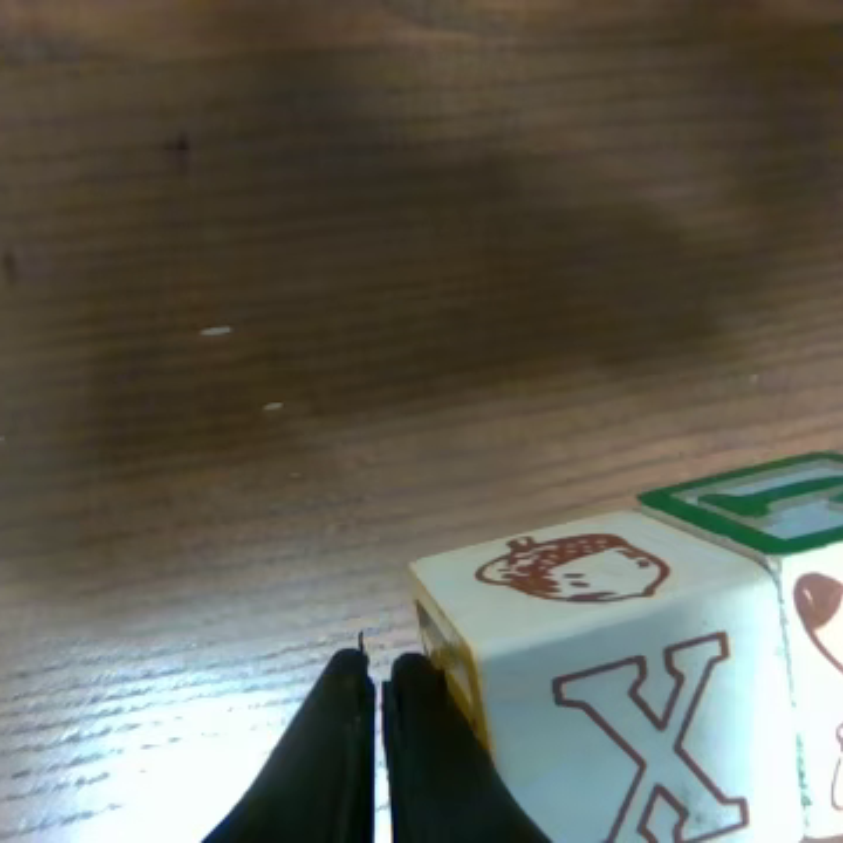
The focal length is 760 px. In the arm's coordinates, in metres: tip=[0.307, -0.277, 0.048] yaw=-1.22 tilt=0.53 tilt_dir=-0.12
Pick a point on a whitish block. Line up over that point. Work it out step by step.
Whitish block: pixel (600, 621)
Where the gripper would land: (307, 598)
Error right in the picture ≈ 0.017 m
Error up in the picture ≈ 0.013 m (as if seen from straight overhead; perspective puts the point's pixel below the landing spot)
Picture right, in the arm's axes = (cos(yaw), sin(yaw)) = (cos(-1.22), sin(-1.22)) = (0.344, -0.939)
Picture up, in the arm's axes = (-sin(yaw), cos(yaw)) = (0.939, 0.344)
Move = error right · picture right + error up · picture up = 0.017 · (0.344, -0.939) + 0.013 · (0.939, 0.344) = (0.018, -0.011) m
Goal = tip + move = (0.307, -0.277) + (0.018, -0.011) = (0.325, -0.288) m
Distance to move = √(0.018² + (-0.011)²) = 0.021 m
Lined up before moving (within 0.02 m)? 0.021 ≥ 0.02, so no
